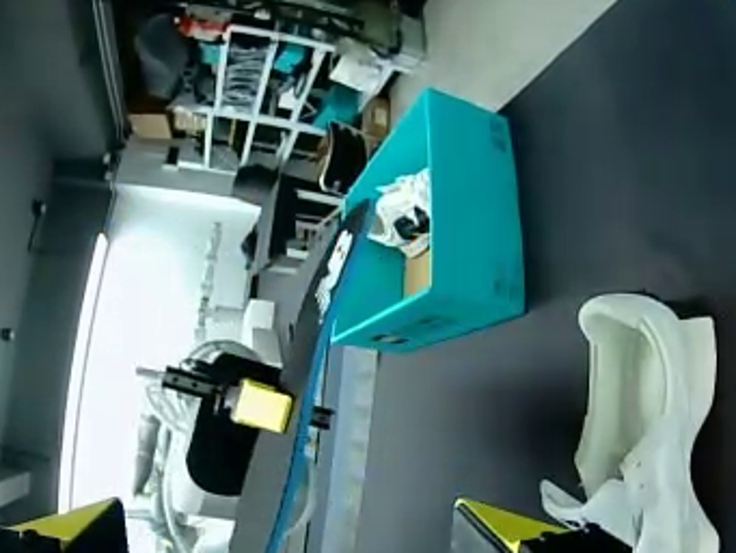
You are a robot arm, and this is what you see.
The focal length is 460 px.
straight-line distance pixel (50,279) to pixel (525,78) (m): 4.83
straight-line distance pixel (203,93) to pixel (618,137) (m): 3.92
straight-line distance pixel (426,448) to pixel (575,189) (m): 0.46
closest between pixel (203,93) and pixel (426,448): pixel (426,448)
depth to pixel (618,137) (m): 0.43
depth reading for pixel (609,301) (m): 0.30
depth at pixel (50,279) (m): 4.11
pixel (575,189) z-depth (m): 0.49
